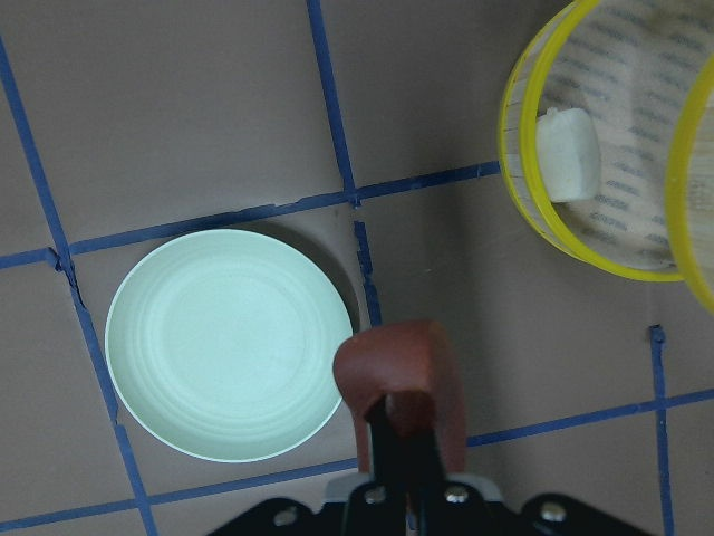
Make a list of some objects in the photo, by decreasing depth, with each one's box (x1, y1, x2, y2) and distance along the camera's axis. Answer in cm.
1. white plate: [105, 230, 353, 462]; 43.9 cm
2. yellow rimmed basket: [499, 0, 714, 281]; 37.9 cm
3. white block: [537, 108, 601, 202]; 34.8 cm

